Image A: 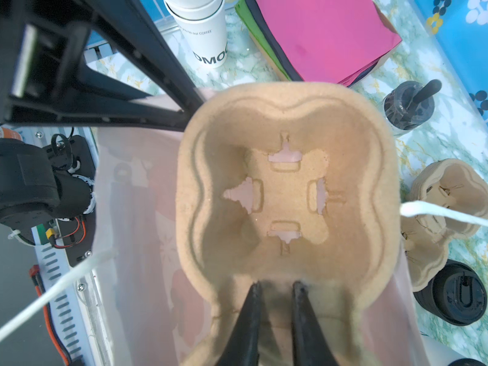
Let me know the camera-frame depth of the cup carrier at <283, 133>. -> 0.111 metres
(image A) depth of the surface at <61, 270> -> 0.375 metres
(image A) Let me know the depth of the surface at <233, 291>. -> 0.101 metres
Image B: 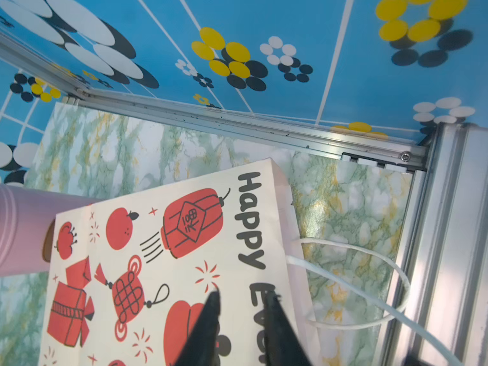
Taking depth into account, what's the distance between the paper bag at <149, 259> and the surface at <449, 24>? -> 0.271 metres
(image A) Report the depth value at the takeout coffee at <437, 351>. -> 0.246 metres
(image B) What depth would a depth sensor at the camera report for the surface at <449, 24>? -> 0.139 metres
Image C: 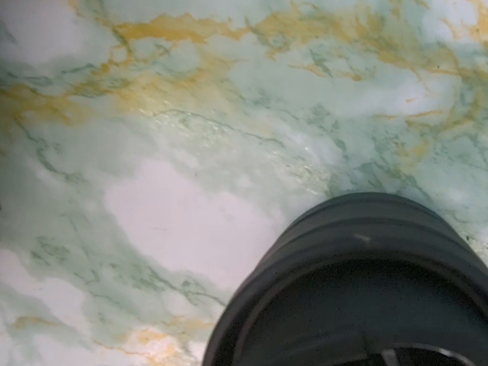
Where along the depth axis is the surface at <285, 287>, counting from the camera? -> 0.091 metres
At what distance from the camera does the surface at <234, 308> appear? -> 0.094 metres
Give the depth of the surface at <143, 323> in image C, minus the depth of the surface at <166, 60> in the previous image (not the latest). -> -0.125 metres
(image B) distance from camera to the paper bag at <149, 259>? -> 0.186 metres
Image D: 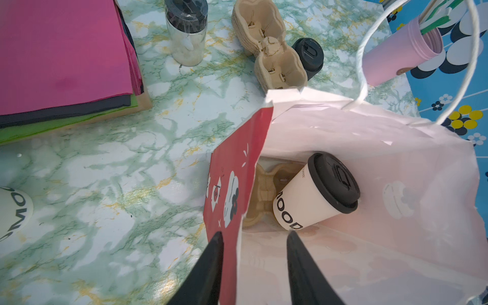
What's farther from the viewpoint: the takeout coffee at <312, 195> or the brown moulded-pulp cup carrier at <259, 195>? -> the brown moulded-pulp cup carrier
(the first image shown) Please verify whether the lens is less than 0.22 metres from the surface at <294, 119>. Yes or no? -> yes
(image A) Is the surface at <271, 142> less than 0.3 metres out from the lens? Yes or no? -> yes
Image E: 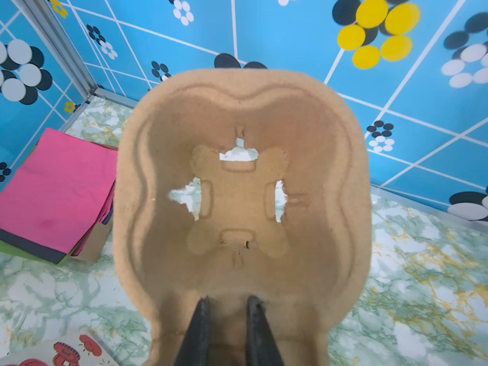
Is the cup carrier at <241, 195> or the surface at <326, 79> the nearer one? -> the cup carrier at <241, 195>
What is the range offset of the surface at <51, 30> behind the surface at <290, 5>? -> 0.175 metres
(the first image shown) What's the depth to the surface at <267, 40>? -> 0.342 metres
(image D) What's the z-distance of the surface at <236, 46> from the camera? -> 0.400 metres
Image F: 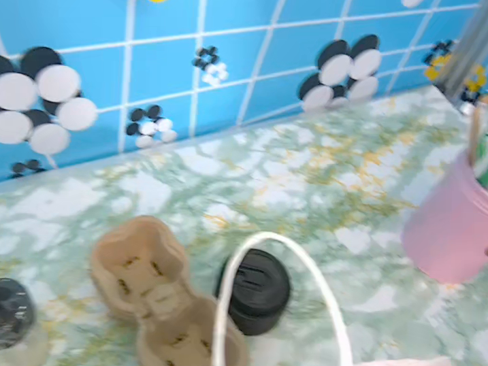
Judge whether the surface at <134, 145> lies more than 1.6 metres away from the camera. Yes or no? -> no
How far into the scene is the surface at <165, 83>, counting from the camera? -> 0.655 metres
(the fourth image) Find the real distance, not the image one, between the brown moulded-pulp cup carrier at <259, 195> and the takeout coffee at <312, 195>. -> 0.107 metres
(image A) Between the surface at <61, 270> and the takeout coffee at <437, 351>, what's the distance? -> 0.567 metres
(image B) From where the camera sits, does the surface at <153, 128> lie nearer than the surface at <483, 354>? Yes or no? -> no
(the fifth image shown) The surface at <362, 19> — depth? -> 0.306 metres
